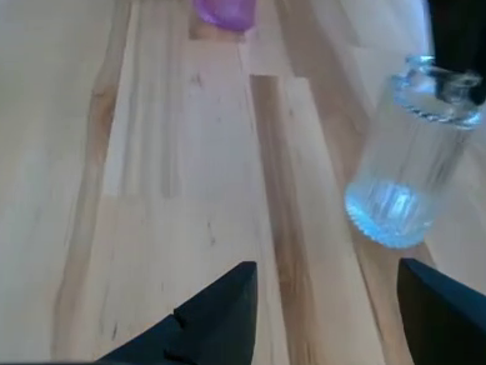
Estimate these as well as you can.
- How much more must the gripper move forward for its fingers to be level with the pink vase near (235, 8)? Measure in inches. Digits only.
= 10.3
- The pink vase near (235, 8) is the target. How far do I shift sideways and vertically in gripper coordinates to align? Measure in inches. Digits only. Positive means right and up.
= [-2.2, 3.6]
